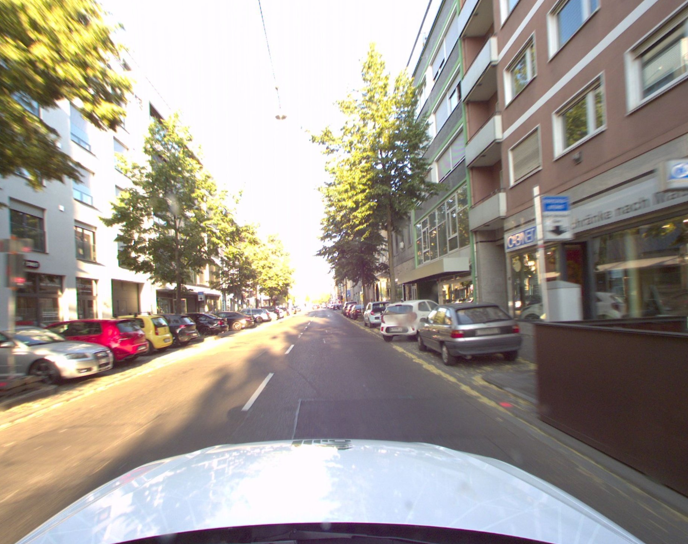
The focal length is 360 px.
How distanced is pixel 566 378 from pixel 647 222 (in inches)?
239

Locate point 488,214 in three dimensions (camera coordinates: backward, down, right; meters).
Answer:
(-14.90, -2.14, 5.53)

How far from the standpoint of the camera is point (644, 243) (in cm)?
1182

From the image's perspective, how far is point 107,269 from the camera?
65.5 feet

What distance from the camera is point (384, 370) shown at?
8.15 meters

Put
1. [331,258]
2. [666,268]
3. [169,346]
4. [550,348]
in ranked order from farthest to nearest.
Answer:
[331,258] > [169,346] > [666,268] > [550,348]

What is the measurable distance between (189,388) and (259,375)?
1.54m

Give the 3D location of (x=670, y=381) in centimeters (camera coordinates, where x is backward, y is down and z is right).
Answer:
(-294, 84, 248)

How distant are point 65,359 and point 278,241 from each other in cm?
4448

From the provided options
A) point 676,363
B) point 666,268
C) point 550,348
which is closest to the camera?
point 676,363

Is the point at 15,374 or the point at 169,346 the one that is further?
the point at 169,346

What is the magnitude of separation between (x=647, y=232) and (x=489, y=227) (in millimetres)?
5548

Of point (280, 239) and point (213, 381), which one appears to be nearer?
point (213, 381)

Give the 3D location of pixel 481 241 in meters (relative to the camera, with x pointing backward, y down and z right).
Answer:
(-16.45, -1.25, 5.83)

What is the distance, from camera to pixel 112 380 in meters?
8.18

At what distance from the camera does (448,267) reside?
16854 mm

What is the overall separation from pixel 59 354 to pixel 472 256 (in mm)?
15462

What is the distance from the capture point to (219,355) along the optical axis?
11.9 metres

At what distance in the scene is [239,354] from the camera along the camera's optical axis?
38.3 ft

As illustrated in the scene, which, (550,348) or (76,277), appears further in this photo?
(76,277)

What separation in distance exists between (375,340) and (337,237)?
1962cm

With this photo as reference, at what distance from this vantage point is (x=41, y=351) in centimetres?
750

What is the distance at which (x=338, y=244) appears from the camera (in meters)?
29.4
